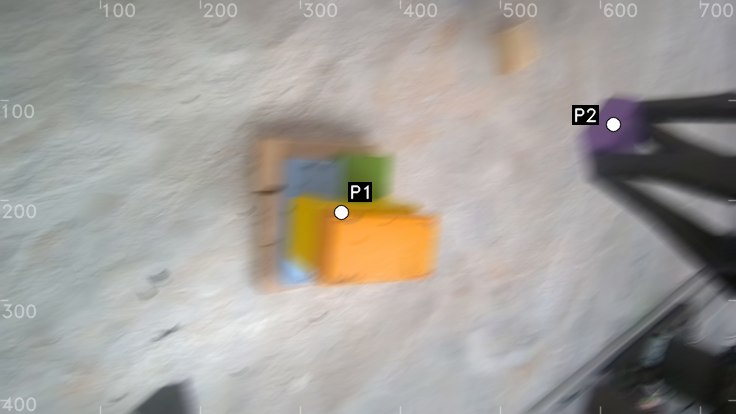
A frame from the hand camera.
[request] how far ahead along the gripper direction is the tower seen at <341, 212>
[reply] 0.09 m
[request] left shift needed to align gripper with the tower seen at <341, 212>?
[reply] Yes
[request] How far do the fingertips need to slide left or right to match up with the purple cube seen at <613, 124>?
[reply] Right 0.11 m
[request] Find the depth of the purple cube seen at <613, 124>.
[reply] 0.20 m
